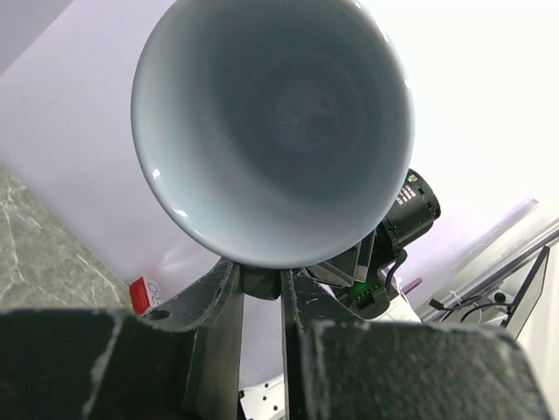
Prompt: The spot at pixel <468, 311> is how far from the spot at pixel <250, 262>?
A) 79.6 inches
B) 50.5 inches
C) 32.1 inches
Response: C

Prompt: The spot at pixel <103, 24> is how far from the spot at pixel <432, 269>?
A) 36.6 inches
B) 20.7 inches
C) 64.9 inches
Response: A

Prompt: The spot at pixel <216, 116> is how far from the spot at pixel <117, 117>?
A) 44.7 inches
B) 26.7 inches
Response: B

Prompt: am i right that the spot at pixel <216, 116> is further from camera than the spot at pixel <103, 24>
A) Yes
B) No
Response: B

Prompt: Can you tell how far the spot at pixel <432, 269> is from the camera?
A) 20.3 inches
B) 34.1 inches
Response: B

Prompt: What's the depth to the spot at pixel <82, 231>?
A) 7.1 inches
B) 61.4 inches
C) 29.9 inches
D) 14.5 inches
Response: C

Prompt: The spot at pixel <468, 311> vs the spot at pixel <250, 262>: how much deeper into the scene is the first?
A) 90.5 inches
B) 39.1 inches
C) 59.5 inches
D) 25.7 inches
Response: D

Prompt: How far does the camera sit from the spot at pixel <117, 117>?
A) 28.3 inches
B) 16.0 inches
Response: A

